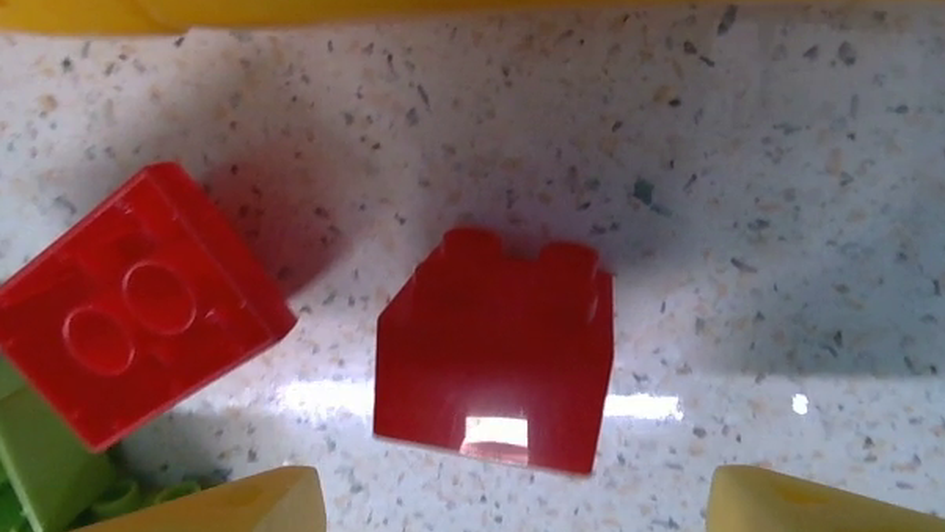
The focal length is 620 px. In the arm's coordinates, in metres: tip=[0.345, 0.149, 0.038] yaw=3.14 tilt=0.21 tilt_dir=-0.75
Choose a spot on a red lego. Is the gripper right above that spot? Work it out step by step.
Red lego: at (493, 341)
Spot straight below the gripper: (534, 404)
Error right in the picture ~ -0.003 m
Error up in the picture ~ 0.025 m
Picture right, in the arm's axes = (cos(yaw), sin(yaw)) = (cos(3.14), sin(3.14)) = (-1.000, 0.002)
Picture up, in the arm's axes = (-sin(yaw), cos(yaw)) = (-0.002, -1.000)
Move = error right * picture right + error up * picture up = -0.003 * (-1.000, 0.002) + 0.025 * (-0.002, -1.000) = (0.003, -0.025) m
Target = tip + move = (0.345, 0.149) + (0.003, -0.025) = (0.348, 0.124) m
Distance to move = sqrt(0.003**2 + (-0.025)**2) = 0.025 m
Lined up (within 0.02 m)? 0.025 >= 0.02, so no
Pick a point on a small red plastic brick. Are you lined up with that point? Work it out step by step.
Small red plastic brick: at (148, 302)
Spot straight below the gripper: (534, 404)
Error right in the picture ~ -0.060 m
Error up in the picture ~ 0.027 m
Picture right, in the arm's axes = (cos(yaw), sin(yaw)) = (cos(3.14), sin(3.14)) = (-1.000, 0.002)
Picture up, in the arm's axes = (-sin(yaw), cos(yaw)) = (-0.002, -1.000)
Move = error right * picture right + error up * picture up = -0.060 * (-1.000, 0.002) + 0.027 * (-0.002, -1.000) = (0.060, -0.027) m
Target = tip + move = (0.345, 0.149) + (0.060, -0.027) = (0.405, 0.122) m
Distance to move = sqrt(0.060**2 + (-0.027)**2) = 0.066 m
Lined up (within 0.02 m)? 0.066 >= 0.02, so no
